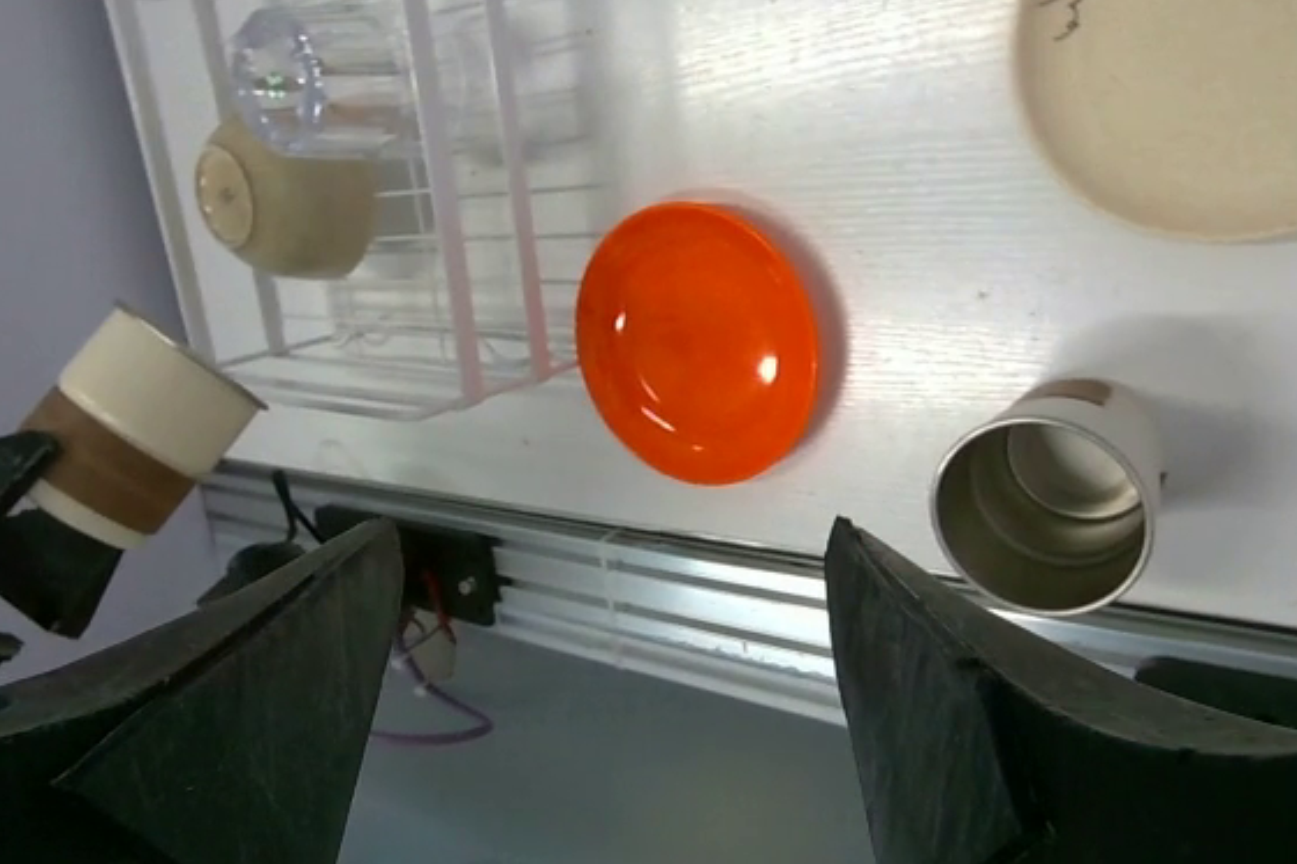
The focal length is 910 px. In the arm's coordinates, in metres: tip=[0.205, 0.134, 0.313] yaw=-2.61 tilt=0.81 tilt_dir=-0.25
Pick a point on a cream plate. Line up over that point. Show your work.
Cream plate: at (1191, 19)
Going straight down, the gripper lands at: (1068, 281)
Gap right in the image ≈ 0.029 m
Gap up in the image ≈ 0.099 m
Image right, in the arm's axes = (cos(yaw), sin(yaw)) = (cos(-2.61), sin(-2.61)) = (-0.862, -0.507)
Image up, in the arm's axes = (-sin(yaw), cos(yaw)) = (0.507, -0.862)
Move = gap right · image right + gap up · image up = 0.029 · (-0.862, -0.507) + 0.099 · (0.507, -0.862) = (0.025, -0.100) m
Target = tip + move = (0.205, 0.134) + (0.025, -0.100) = (0.230, 0.034) m
Length of the move = √(0.025² + (-0.100)²) = 0.103 m
Lined up to begin with (within 0.02 m)? 0.103 ≥ 0.02, so no
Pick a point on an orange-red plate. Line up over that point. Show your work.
Orange-red plate: at (698, 334)
Going straight down, the gripper lands at: (1068, 281)
Gap right in the image ≈ -0.177 m
Gap up in the image ≈ -0.047 m
Image right, in the arm's axes = (cos(yaw), sin(yaw)) = (cos(-2.61), sin(-2.61)) = (-0.862, -0.507)
Image up, in the arm's axes = (-sin(yaw), cos(yaw)) = (0.507, -0.862)
Move = gap right · image right + gap up · image up = -0.177 · (-0.862, -0.507) + (-0.047) · (0.507, -0.862) = (0.129, 0.130) m
Target = tip + move = (0.205, 0.134) + (0.129, 0.130) = (0.334, 0.264) m
Length of the move = √(0.129² + 0.130²) = 0.183 m
Lined up to begin with (within 0.02 m)? 0.183 ≥ 0.02, so no
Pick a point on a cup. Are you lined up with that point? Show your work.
Cup: at (1043, 494)
Going straight down, the gripper lands at: (1068, 281)
Gap right in the image ≈ 0.005 m, ignoring height (the point only appears left of the landing spot because of the viewpoint)
Gap up in the image ≈ -0.094 m
Image right, in the arm's axes = (cos(yaw), sin(yaw)) = (cos(-2.61), sin(-2.61)) = (-0.862, -0.507)
Image up, in the arm's axes = (-sin(yaw), cos(yaw)) = (0.507, -0.862)
Move = gap right · image right + gap up · image up = 0.005 · (-0.862, -0.507) + (-0.094) · (0.507, -0.862) = (-0.052, 0.078) m
Target = tip + move = (0.205, 0.134) + (-0.052, 0.078) = (0.153, 0.212) m
Length of the move = √((-0.052)² + 0.078²) = 0.094 m
Lined up (within 0.02 m)? 0.094 ≥ 0.02, so no
